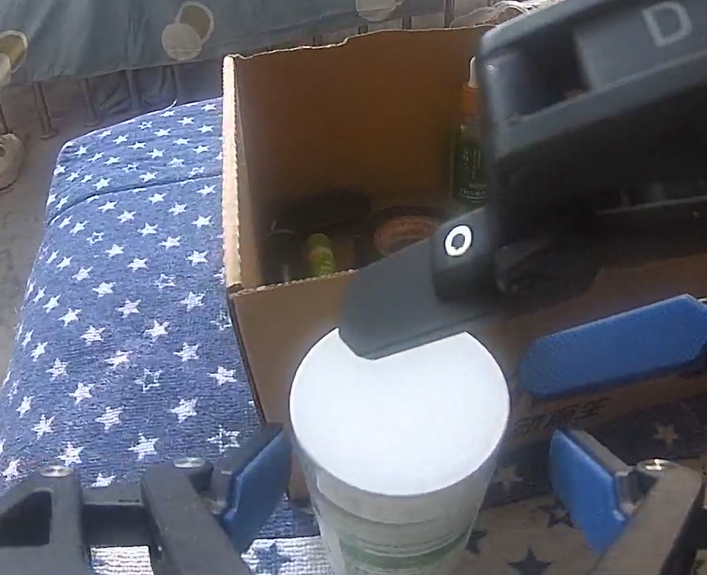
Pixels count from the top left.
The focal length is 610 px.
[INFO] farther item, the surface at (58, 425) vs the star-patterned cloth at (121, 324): the star-patterned cloth at (121, 324)
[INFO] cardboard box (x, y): (284, 324)
